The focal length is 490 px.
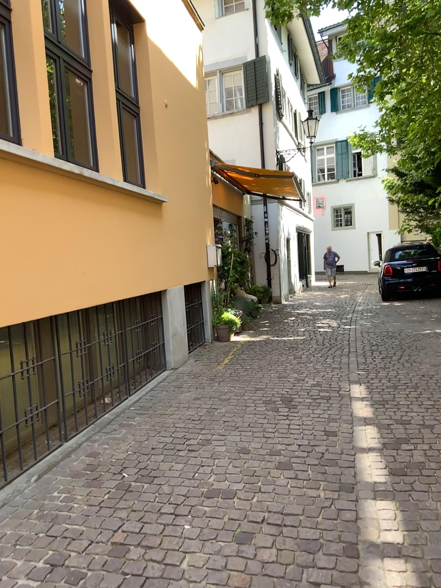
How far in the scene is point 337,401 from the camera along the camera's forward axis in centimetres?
435

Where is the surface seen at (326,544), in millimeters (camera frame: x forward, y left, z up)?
(2301, -493, -1186)

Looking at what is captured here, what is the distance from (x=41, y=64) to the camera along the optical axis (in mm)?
3365

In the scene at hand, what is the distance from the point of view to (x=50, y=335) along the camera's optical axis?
347cm

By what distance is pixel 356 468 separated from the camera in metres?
3.05

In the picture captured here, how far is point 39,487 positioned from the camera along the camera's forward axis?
2.95 m

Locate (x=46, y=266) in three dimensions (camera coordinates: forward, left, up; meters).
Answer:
(3.30, 1.18, 0.17)

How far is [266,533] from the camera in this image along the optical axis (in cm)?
241

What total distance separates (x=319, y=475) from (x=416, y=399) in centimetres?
170

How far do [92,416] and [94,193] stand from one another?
1.88 m

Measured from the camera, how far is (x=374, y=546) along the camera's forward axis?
228cm

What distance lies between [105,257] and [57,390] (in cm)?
123

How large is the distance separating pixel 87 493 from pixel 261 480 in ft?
3.40

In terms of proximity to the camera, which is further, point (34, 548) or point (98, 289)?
point (98, 289)

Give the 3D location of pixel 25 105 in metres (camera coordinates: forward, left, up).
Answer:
(3.31, 1.33, 1.26)

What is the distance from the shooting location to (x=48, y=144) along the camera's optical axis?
3443mm

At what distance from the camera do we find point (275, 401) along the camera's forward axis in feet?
14.6

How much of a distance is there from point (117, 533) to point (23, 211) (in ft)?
6.48

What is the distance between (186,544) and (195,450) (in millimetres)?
1100
